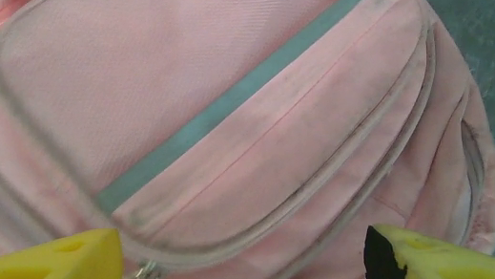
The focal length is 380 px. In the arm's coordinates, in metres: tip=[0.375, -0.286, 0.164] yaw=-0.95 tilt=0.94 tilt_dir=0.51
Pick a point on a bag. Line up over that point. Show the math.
Bag: pixel (245, 91)
Going straight down, the gripper lands at: (217, 267)
Gap right in the image ≈ 0.010 m
Gap up in the image ≈ 0.075 m
Image right, in the arm's axes = (cos(yaw), sin(yaw)) = (cos(-0.95), sin(-0.95)) = (0.582, -0.813)
Image up, in the arm's axes = (-sin(yaw), cos(yaw)) = (0.813, 0.582)
Move = gap right × image right + gap up × image up = 0.010 × (0.582, -0.813) + 0.075 × (0.813, 0.582) = (0.067, 0.036) m
Target = tip + move = (0.375, -0.286) + (0.067, 0.036) = (0.442, -0.250) m
Distance to move = √(0.067² + 0.036²) = 0.076 m
Lined up before the move (within 0.02 m)? 0.076 ≥ 0.02, so no
